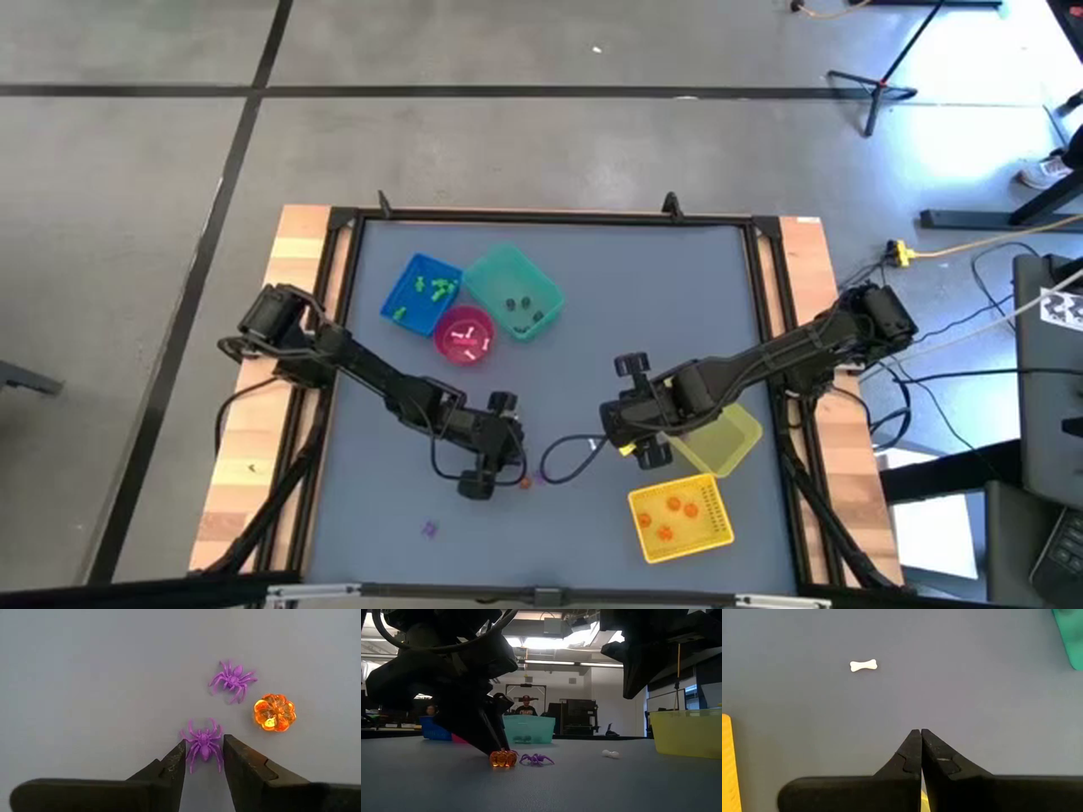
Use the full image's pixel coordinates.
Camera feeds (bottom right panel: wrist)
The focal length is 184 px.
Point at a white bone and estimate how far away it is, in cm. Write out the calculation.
Position in the image: (863, 665)
Endpoints: (850, 666), (876, 664)
Apparent span = √((876 − 850)² + (666 − 664)²) = 26 px
True span ≈ 2.5 cm
Depth = focal length × true span / apparent span = 184 × 2.5 / 26 = 17.7 cm
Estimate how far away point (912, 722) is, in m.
0.198
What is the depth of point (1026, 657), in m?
0.222
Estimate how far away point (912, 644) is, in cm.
18.9
